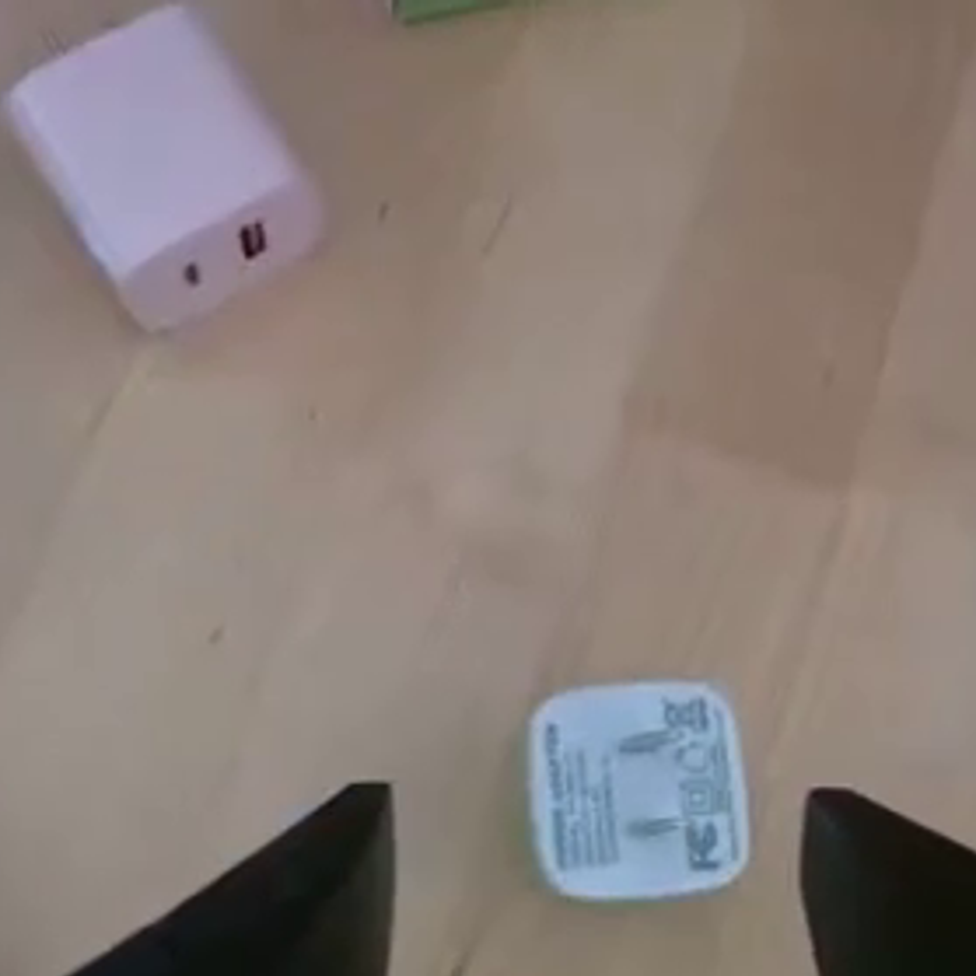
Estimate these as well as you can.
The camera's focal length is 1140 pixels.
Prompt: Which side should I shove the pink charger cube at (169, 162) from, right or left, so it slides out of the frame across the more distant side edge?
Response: left

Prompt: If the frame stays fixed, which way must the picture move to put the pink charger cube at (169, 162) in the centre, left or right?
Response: right

